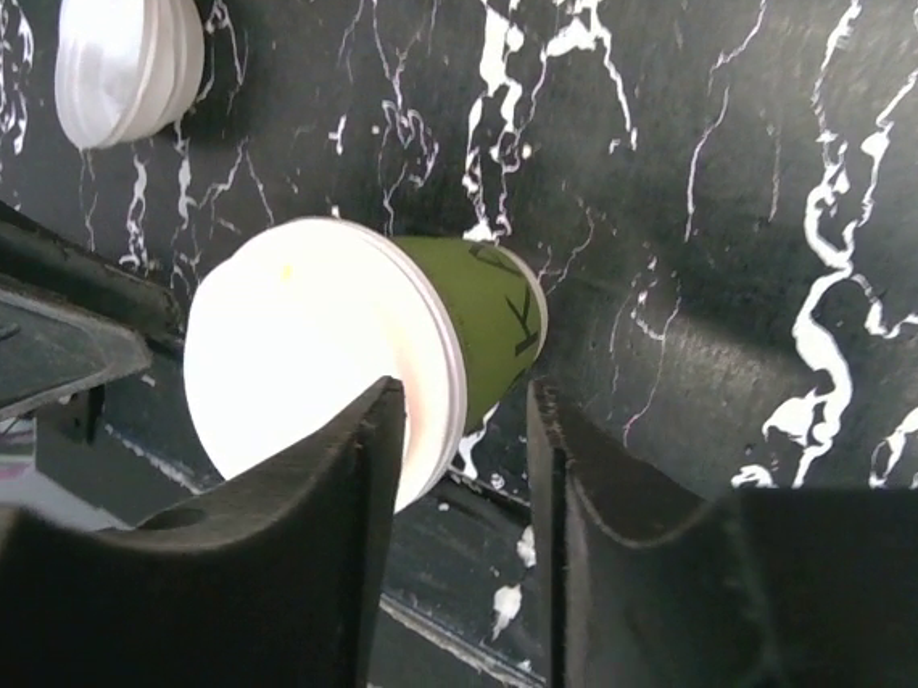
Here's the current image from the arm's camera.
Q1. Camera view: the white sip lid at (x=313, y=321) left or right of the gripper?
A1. Left

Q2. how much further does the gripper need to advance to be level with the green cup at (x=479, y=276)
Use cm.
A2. 8 centimeters

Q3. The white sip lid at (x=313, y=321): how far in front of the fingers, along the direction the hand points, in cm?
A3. 3 centimeters

